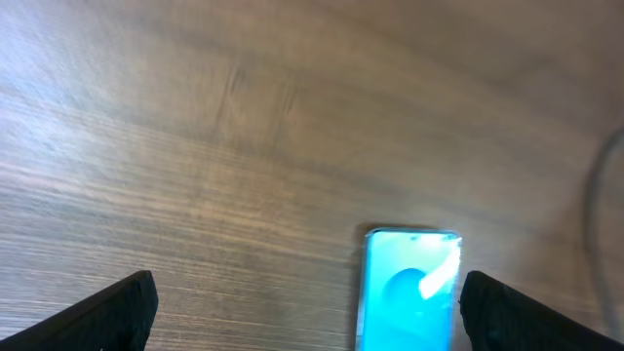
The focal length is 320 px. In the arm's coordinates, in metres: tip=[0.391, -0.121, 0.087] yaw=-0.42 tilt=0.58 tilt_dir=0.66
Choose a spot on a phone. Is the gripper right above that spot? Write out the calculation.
Phone: pixel (410, 267)
Going straight down, the gripper lands at: (261, 239)
Gap right in the image ≈ 0.098 m
Gap up in the image ≈ -0.021 m
Image right, in the arm's axes = (cos(yaw), sin(yaw)) = (cos(-0.42), sin(-0.42)) = (0.913, -0.408)
Image up, in the arm's axes = (-sin(yaw), cos(yaw)) = (0.408, 0.913)
Move = gap right · image right + gap up · image up = 0.098 · (0.913, -0.408) + (-0.021) · (0.408, 0.913) = (0.081, -0.059) m
New position = tip + move = (0.391, -0.121) + (0.081, -0.059) = (0.472, -0.180) m
Length of the move = √(0.081² + (-0.059)²) = 0.100 m
Lined up (within 0.02 m)? 0.100 ≥ 0.02, so no
